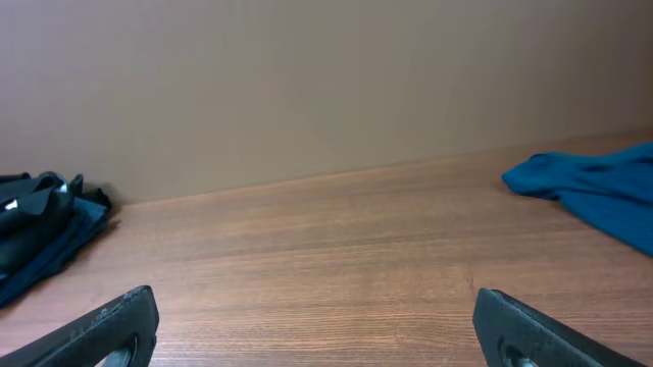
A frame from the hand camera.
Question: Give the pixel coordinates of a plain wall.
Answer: (305, 83)

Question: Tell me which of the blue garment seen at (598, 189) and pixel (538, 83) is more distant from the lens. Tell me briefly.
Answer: pixel (538, 83)

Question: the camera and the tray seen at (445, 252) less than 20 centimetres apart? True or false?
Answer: I can't spot any tray.

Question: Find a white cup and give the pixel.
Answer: The camera can't see the white cup from here.

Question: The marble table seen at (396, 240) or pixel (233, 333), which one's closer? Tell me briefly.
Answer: I can't tell, because I don't see any marble table.

